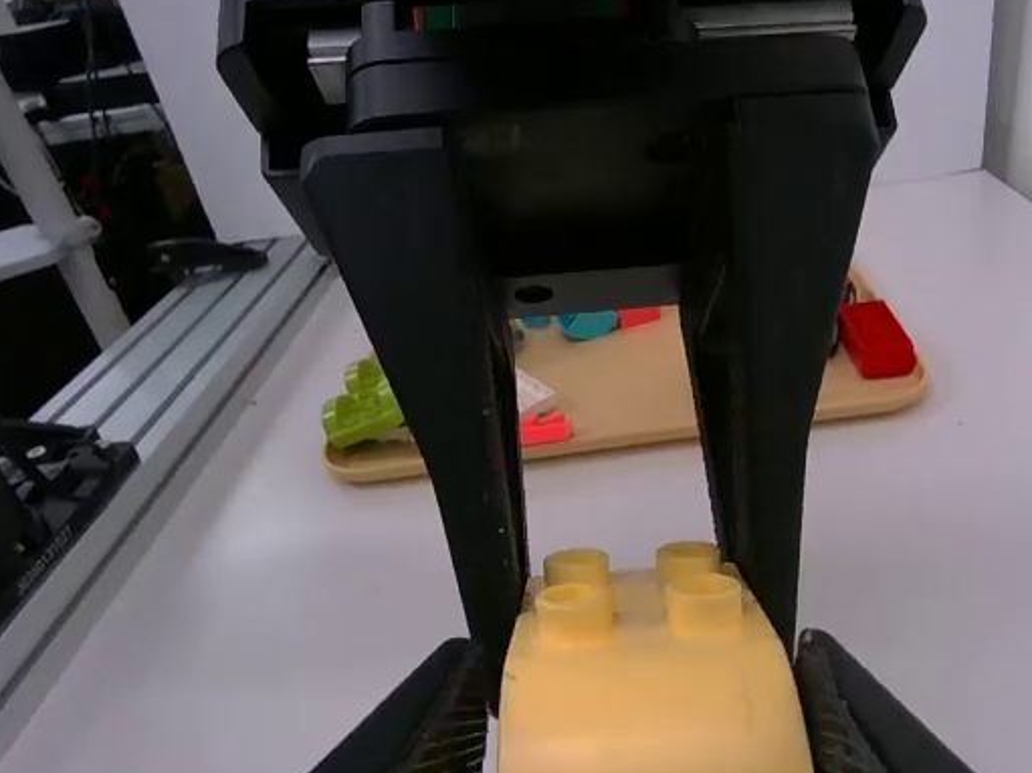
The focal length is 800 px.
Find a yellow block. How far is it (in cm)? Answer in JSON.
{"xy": [653, 739], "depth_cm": 8.0}
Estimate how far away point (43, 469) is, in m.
0.44
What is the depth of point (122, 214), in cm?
163.9
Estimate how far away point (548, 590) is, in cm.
9.9
